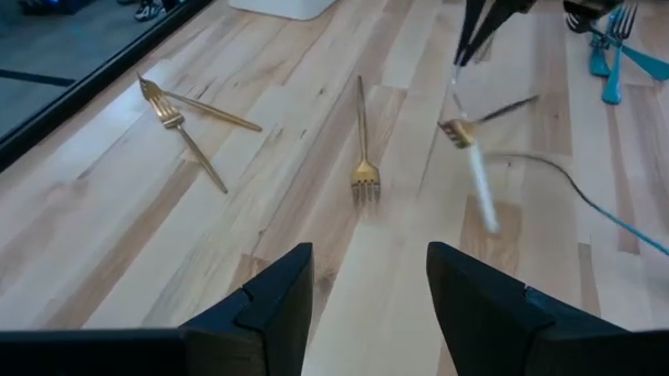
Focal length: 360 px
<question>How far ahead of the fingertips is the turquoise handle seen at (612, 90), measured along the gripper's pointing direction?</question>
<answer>32.1 centimeters</answer>
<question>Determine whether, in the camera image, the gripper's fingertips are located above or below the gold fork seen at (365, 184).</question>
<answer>below</answer>
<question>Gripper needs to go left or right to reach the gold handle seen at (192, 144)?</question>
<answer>left</answer>
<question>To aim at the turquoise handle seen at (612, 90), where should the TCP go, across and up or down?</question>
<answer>29.9 centimeters right / 3.2 centimeters up</answer>
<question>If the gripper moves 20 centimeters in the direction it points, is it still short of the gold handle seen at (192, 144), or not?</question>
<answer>yes</answer>
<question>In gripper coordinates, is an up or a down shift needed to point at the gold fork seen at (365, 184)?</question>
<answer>down</answer>
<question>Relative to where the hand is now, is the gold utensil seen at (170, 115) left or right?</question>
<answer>left</answer>
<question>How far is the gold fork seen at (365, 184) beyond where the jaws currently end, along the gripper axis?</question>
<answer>23.3 centimeters</answer>
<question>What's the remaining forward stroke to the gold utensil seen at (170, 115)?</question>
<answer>34.8 centimeters</answer>
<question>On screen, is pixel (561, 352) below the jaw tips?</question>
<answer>yes</answer>
